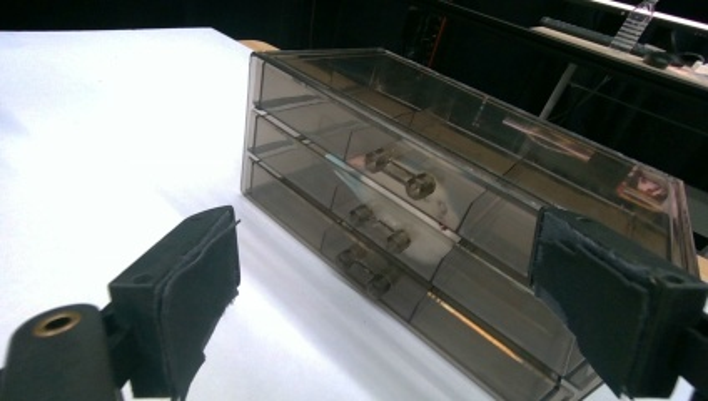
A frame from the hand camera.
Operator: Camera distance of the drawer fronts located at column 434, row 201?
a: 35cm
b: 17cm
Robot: b: 17cm
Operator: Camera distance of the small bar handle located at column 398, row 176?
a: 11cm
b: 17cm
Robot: b: 17cm
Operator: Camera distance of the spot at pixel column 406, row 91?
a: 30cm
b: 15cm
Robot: a: 30cm
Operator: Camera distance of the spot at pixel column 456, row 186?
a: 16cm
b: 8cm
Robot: a: 16cm
